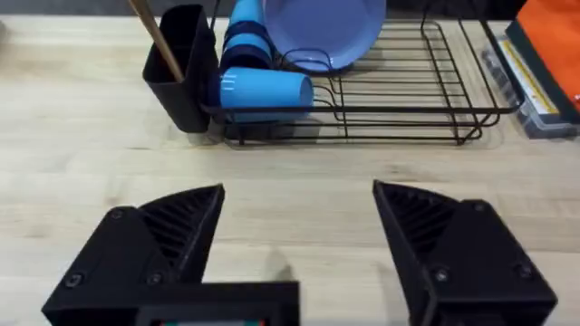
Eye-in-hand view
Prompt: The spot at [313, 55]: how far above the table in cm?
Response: 3.8 cm

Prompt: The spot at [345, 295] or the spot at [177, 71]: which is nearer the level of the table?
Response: the spot at [345, 295]

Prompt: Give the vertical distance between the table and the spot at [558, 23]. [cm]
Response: 9.9 cm

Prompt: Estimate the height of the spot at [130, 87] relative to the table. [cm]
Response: 0.0 cm

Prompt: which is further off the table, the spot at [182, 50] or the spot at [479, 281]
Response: the spot at [479, 281]

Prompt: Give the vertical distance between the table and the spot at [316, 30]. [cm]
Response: 7.1 cm

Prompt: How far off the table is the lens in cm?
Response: 39.1 cm

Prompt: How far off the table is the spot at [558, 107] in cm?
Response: 4.2 cm

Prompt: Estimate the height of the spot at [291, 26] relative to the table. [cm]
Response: 7.9 cm

